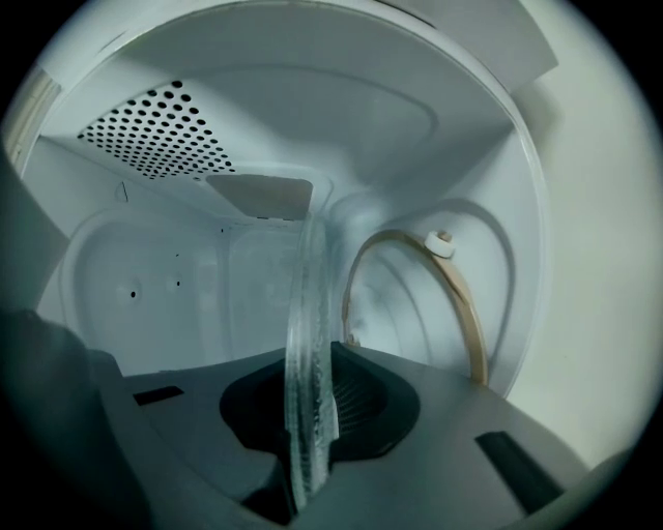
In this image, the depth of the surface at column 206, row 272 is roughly 18.6cm.
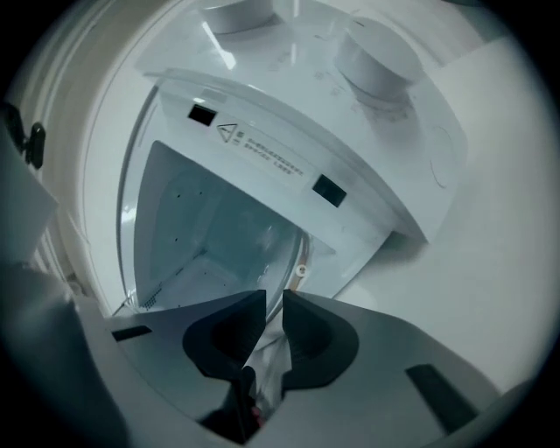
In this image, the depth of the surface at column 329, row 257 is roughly 10.4cm.
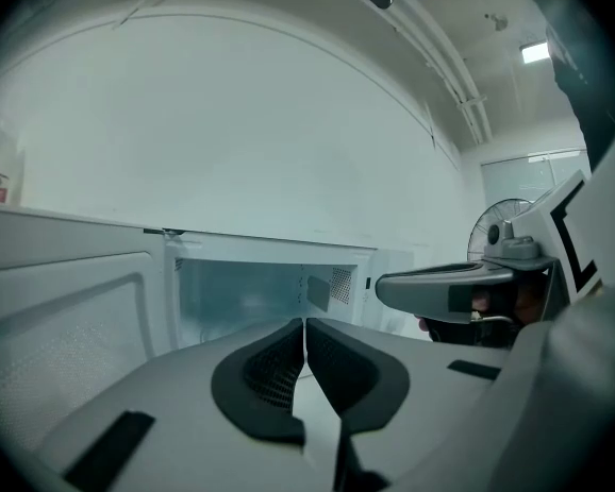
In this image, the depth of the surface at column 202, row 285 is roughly 36.8cm.
